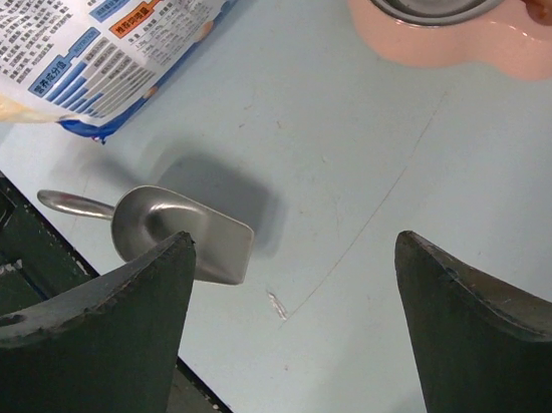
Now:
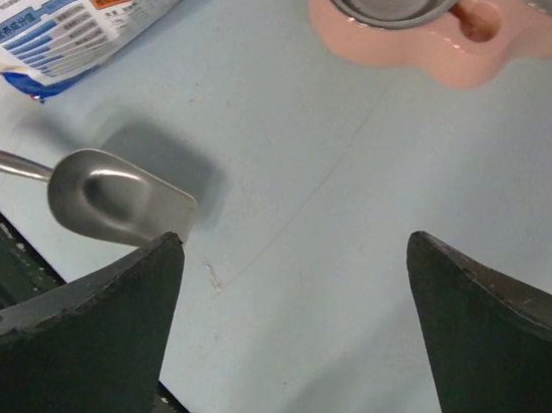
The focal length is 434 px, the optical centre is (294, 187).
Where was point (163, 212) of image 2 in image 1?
[221, 242]
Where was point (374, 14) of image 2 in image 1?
[425, 10]
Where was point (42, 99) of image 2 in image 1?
[102, 140]
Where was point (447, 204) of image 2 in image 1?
[530, 214]
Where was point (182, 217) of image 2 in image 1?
[240, 246]
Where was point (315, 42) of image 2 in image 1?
[363, 49]
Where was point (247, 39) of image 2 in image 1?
[291, 55]
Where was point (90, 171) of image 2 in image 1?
[150, 207]
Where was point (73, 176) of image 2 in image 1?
[135, 213]
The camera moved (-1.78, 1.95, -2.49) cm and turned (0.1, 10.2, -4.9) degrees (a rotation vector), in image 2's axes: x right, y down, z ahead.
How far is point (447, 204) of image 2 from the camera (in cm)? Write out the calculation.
Same point in image 1: (530, 214)
Lens distortion: small
Without the rotation = (530, 214) rotated by (-0.1, -10.2, 4.9) degrees = (435, 228)
Disparity in y = 228 − 204 = 24 px
Pixels from centre = 228 − 187 = 41 px
Depth = (focal length × move down − pixels from centre × move ahead) / disparity = (434 × 1.95 − 41 × (-2.49)) / 24 = (846.3 − (-102.09)) / 24 = 948.39 / 24 = 39.5 cm
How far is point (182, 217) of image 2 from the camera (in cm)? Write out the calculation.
Same point in image 1: (240, 246)
Lens distortion: small
Without the rotation = (240, 246) rotated by (-0.1, -10.2, 4.9) degrees = (154, 241)
Disparity in x = 154 − 182 = -28 px
Pixels from centre = 154 − 294 = -140 px
Depth = (focal length × move right − pixels from centre × move ahead) / disparity = (434 × (-1.78) − (-140) × (-2.49)) / (-28) = (-772.52 − 348.6) / (-28) = -1121.12 / (-28) = 40.0 cm
